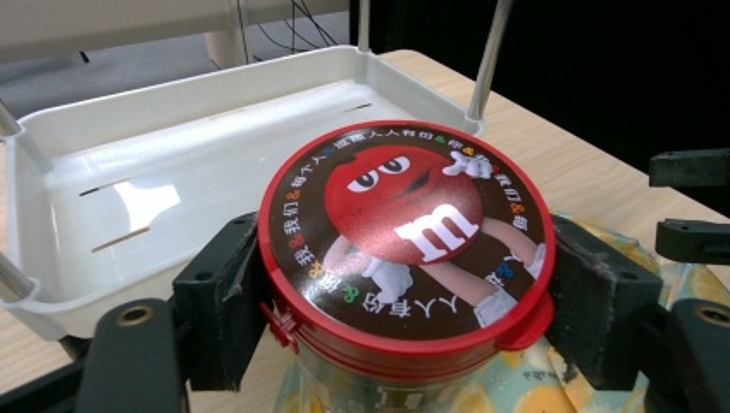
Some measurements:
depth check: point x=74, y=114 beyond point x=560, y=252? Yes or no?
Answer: Yes
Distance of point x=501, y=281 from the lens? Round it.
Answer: 0.07 m
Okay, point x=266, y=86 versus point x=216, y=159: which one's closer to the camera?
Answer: Point x=216, y=159
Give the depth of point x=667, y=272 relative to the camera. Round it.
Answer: 0.25 m
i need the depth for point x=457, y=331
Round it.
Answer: 0.07 m
